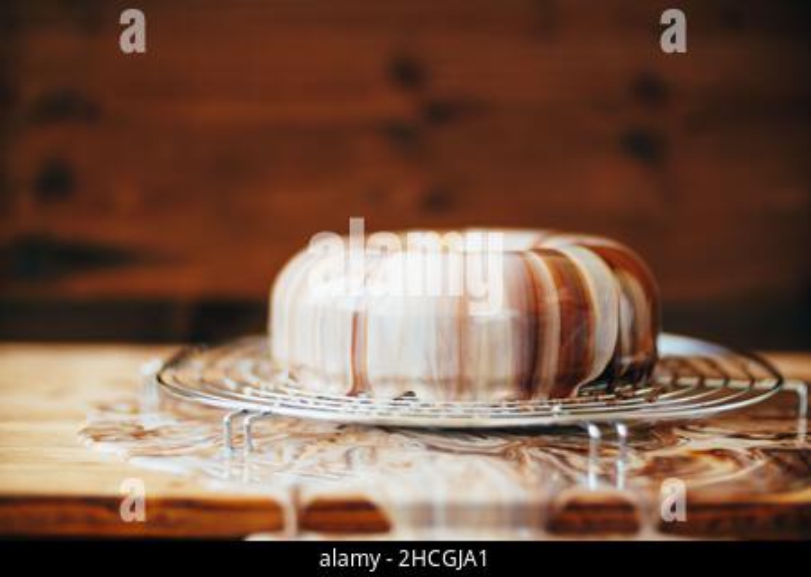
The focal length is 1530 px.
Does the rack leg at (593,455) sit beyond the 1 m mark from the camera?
No
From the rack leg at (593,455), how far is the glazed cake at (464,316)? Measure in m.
Around 0.095 m
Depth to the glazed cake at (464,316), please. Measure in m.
Around 0.730 m
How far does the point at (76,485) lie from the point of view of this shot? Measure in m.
Around 0.662 m
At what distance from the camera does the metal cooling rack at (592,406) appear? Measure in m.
Around 0.721 m
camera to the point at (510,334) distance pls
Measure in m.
Around 0.731 m
